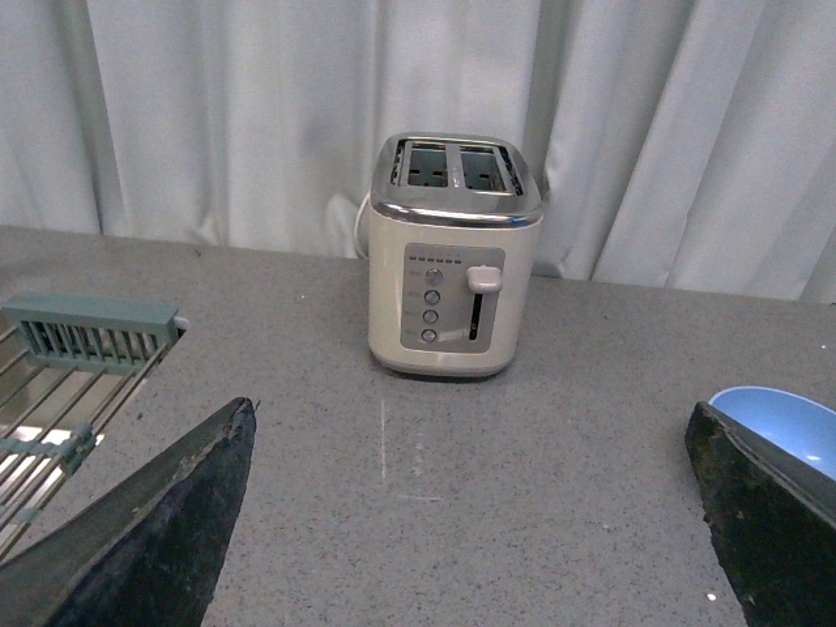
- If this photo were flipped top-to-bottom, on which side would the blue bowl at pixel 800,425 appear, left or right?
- Right.
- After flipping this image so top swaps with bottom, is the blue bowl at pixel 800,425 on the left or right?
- Right.
